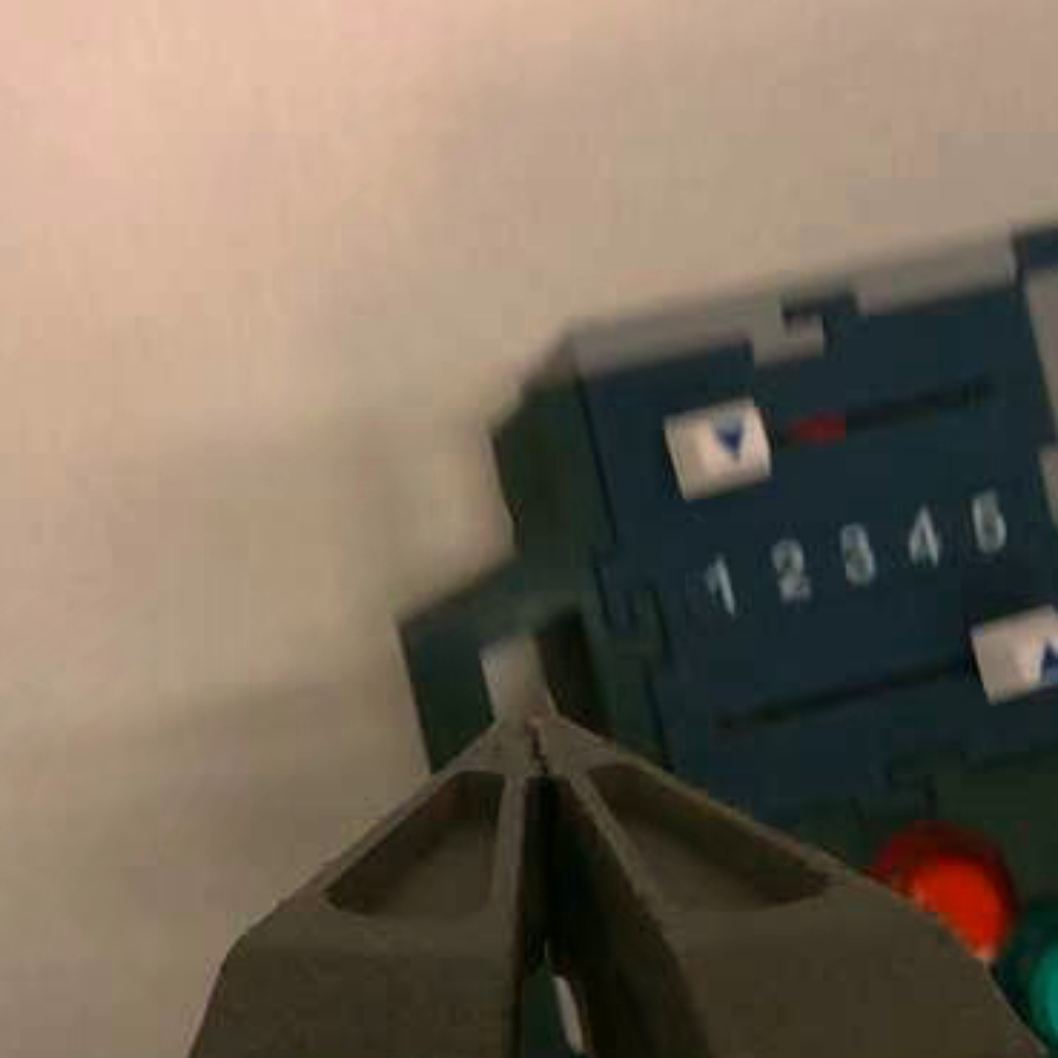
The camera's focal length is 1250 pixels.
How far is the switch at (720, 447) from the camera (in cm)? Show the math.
Actual size ~ 1.9 cm
Edges: (673, 460), (767, 436)
Apparent size = sqrt((767 - 673)**2 + (460 - 436)**2) = 97 px
Distance = focal length * actual size / apparent size = 1250 * 1.9 / 97 = 24.5 cm
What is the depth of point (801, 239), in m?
0.36
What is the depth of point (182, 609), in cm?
34.2
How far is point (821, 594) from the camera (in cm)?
26.2
